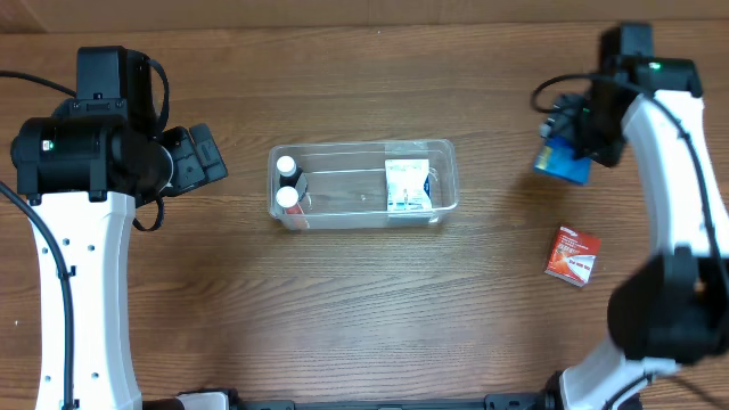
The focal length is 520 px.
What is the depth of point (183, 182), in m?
0.570
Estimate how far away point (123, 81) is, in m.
0.459
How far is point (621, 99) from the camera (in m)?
0.571
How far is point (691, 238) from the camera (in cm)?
44.8
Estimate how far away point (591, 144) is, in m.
0.712
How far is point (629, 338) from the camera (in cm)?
48.6
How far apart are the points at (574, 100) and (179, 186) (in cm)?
54.0
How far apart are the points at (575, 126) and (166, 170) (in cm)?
53.2
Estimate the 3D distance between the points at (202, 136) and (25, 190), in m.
0.237
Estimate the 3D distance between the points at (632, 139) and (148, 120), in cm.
49.7
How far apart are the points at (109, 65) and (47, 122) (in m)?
0.081
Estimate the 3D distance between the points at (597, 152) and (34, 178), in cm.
66.3
